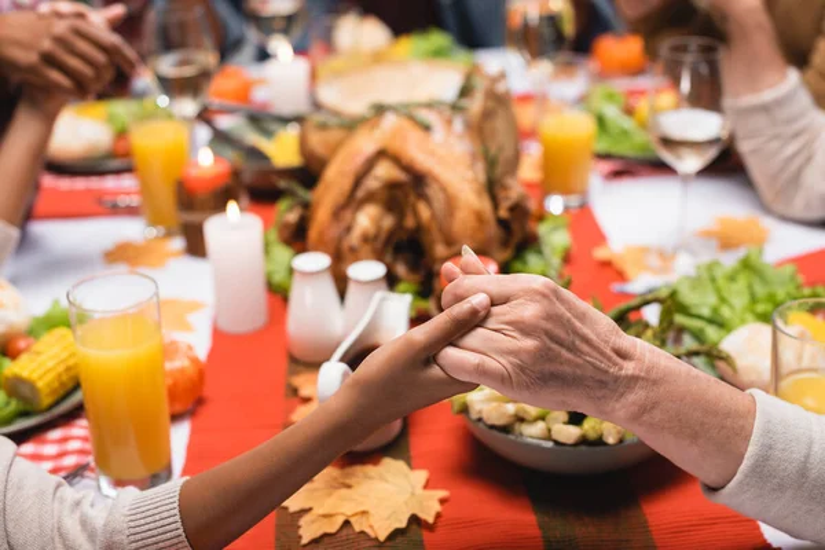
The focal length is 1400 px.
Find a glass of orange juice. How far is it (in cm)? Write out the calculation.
Position in the image: (124, 377)
Endpoints: (110, 275), (138, 487)
Size in the image = √((138 - 110)² + (487 - 275)²) = 214 px
Physical size ≈ 15.4 cm
Depth = focal length · physical size / size in the image = 1400 · 15.4 / 214 = 100.7 cm
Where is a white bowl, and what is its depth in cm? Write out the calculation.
Position in the image: (560, 453)
Endpoints: (470, 432), (652, 455)
Size in the image = √((652 - 470)² + (455 - 432)²) = 183 px
Physical size ≈ 12.9 cm
Depth = focal length · physical size / size in the image = 1400 · 12.9 / 183 = 98.7 cm
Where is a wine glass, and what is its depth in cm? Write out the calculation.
Position in the image: (686, 113)
Endpoints: (684, 250), (689, 36)
Size in the image = √((689 - 684)² + (250 - 36)²) = 214 px
Physical size ≈ 19.7 cm
Depth = focal length · physical size / size in the image = 1400 · 19.7 / 214 = 128.9 cm
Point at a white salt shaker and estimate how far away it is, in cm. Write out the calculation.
Position in the image: (314, 310)
Endpoints: (312, 252), (314, 362)
Size in the image = √((314 - 312)² + (362 - 252)²) = 110 px
Physical size ≈ 9.1 cm
Depth = focal length · physical size / size in the image = 1400 · 9.1 / 110 = 115.8 cm
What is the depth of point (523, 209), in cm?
125.9
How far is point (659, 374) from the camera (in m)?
0.915
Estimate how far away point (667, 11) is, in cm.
149.6
